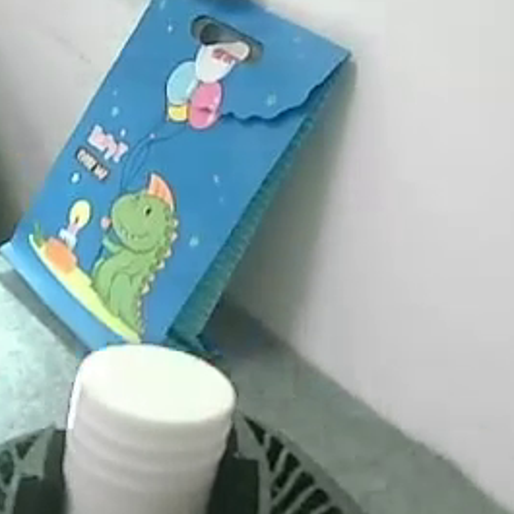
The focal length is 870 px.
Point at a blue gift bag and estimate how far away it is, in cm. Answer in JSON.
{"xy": [169, 175], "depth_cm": 60.4}
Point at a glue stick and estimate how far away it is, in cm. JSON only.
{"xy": [148, 410], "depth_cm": 11.5}
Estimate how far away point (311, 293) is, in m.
0.625
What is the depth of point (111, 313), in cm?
61.5
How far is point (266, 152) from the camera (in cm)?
56.4
